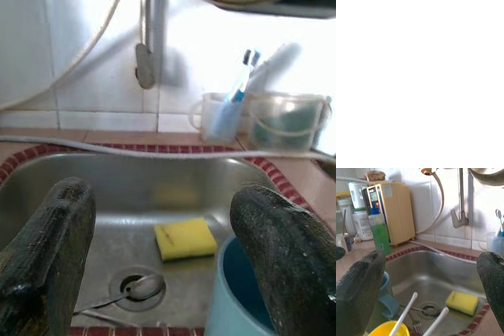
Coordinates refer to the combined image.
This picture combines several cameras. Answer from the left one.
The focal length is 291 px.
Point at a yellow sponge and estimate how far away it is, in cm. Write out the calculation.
Pixel: (185, 239)
Edge pixels: (157, 244), (212, 235)
Span in the image = √((212 − 157)² + (244 − 235)²) = 56 px
Actual span ≈ 9.8 cm
Depth = focal length × actual span / span in the image = 291 × 9.8 / 56 = 50.9 cm
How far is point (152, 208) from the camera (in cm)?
54.4
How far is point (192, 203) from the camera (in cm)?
53.9
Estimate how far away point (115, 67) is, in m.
0.513
